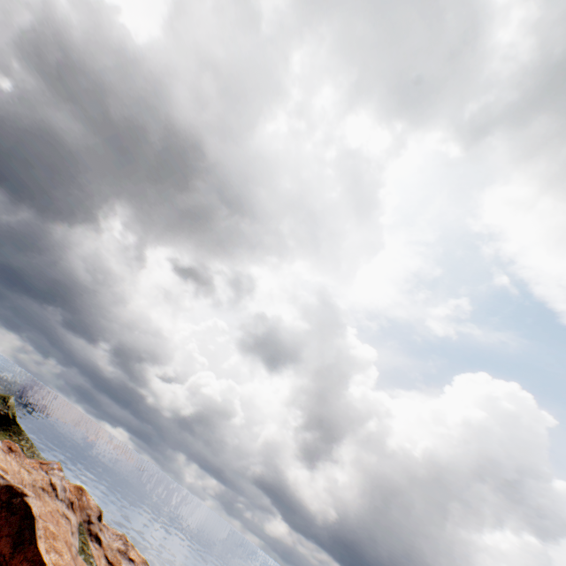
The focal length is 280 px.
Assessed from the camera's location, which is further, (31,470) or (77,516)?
(77,516)

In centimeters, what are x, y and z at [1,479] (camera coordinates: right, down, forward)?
(-2457, 1717, 2469)

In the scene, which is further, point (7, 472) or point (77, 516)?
point (77, 516)

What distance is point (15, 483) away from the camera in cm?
2517

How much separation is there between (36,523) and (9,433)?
23.4 metres

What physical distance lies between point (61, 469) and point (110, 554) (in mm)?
13447

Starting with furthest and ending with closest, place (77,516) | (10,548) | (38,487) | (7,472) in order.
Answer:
(77,516) > (38,487) > (7,472) > (10,548)

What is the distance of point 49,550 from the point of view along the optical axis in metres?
24.9

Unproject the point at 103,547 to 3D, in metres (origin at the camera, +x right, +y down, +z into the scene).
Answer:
(-23.75, 34.95, 37.34)

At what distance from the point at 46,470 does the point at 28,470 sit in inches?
119

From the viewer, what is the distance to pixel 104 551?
37.2m

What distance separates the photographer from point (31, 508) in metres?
24.2

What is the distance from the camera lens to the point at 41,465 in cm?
3397

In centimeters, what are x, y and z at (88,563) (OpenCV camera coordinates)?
(-2281, 3299, 3325)

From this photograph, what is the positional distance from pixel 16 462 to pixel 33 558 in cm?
1246

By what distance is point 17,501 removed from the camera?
78.4 ft

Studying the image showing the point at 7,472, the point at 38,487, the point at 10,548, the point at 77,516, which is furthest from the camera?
the point at 77,516

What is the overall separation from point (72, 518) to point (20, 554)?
44.8ft

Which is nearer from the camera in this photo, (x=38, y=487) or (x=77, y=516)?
(x=38, y=487)

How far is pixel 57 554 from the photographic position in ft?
83.6

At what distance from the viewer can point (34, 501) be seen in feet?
81.2

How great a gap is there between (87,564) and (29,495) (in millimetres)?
16546

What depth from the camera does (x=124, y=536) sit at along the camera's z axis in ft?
136
